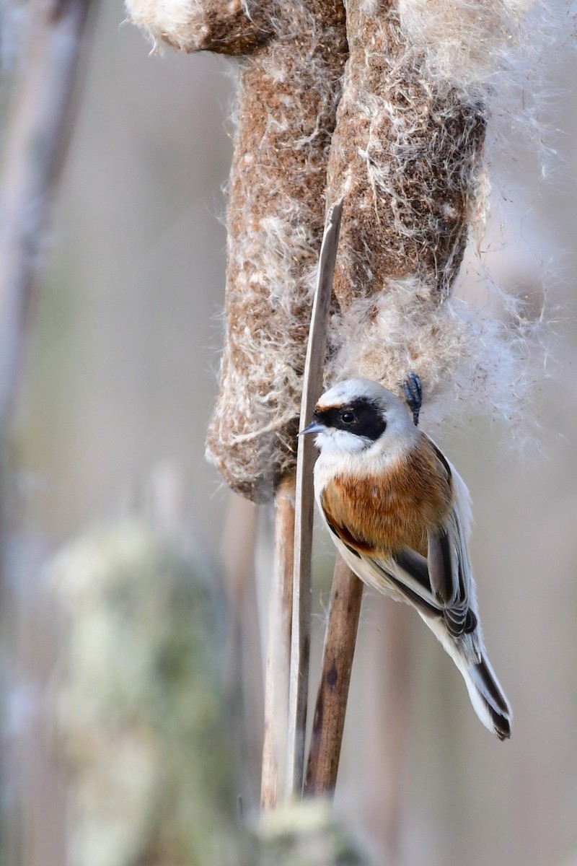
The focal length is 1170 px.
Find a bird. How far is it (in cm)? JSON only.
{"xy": [403, 521], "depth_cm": 29.4}
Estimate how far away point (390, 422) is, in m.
0.293
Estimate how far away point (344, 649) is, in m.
0.269
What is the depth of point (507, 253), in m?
0.309
